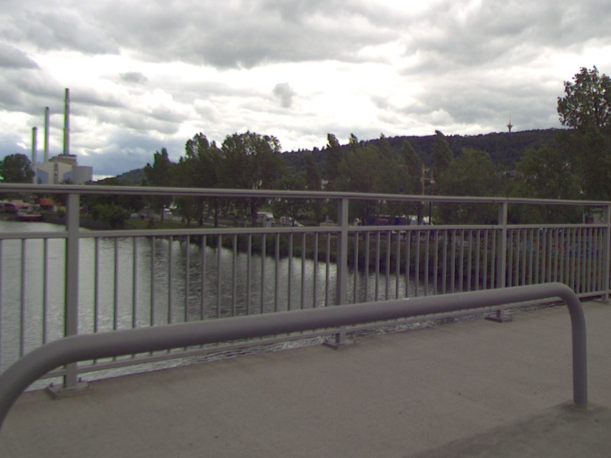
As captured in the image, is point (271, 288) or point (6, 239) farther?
point (271, 288)

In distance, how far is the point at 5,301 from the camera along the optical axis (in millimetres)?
4166

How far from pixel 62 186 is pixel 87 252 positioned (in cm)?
44

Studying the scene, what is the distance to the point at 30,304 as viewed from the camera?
4250 mm

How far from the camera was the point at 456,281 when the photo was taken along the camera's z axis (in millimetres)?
6476

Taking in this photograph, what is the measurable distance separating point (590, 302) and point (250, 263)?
4820 millimetres

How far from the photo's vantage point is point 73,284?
4347mm

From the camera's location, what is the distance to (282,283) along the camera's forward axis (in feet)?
17.4

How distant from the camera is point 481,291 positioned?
22.1ft

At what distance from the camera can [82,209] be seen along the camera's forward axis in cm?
448

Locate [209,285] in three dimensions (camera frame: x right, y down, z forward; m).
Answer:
(-0.71, 0.40, 4.93)

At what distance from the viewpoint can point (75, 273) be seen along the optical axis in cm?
432

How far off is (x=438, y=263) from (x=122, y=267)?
10.2 ft

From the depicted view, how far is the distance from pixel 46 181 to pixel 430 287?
3694mm

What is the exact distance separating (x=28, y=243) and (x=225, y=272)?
141cm

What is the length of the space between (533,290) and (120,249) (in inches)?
188

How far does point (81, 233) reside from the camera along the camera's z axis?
14.4 feet

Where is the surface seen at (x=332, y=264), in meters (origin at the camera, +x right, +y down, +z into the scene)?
(0.25, 0.30, 5.65)

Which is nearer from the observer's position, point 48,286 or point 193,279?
point 48,286

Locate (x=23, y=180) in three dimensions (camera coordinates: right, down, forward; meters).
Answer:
(-1.73, -0.29, 4.16)

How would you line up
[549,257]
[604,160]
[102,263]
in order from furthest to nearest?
1. [604,160]
2. [549,257]
3. [102,263]

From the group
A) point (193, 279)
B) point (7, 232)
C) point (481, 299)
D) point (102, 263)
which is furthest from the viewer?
point (481, 299)
